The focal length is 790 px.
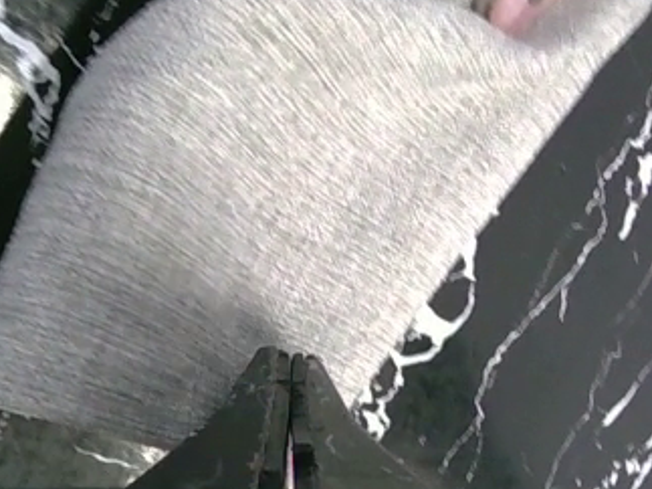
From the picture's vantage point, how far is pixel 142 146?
0.132 metres

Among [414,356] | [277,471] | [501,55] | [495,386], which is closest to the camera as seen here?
[277,471]

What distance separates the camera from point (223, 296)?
0.473 feet

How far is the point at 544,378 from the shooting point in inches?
9.43

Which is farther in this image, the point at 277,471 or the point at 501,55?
the point at 501,55

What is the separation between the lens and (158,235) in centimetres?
13.6

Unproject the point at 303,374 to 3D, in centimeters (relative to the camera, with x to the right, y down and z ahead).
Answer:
(-0.4, 2.1, 12.6)

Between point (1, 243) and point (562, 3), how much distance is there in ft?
0.413

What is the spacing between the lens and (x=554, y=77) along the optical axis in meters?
0.170

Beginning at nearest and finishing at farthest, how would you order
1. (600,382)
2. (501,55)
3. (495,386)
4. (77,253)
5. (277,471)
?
1. (277,471)
2. (77,253)
3. (501,55)
4. (495,386)
5. (600,382)

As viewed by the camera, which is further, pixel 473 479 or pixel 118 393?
pixel 473 479

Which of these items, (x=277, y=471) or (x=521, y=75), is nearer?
(x=277, y=471)

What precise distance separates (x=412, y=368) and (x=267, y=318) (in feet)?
0.220

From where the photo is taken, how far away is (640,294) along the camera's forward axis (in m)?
0.257

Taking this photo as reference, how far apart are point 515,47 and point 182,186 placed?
0.076 metres

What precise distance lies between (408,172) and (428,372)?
7.0 cm

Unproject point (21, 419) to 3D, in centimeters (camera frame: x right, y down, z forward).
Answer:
(-5.8, 3.3, 14.8)

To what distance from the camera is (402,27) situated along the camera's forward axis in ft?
0.491

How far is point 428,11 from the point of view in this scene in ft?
0.497

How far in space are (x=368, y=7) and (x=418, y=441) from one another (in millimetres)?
121

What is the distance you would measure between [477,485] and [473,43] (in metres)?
0.138

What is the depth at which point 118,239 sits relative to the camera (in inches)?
5.25

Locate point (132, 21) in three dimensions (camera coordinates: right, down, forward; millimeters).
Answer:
(-33, -38, 134)
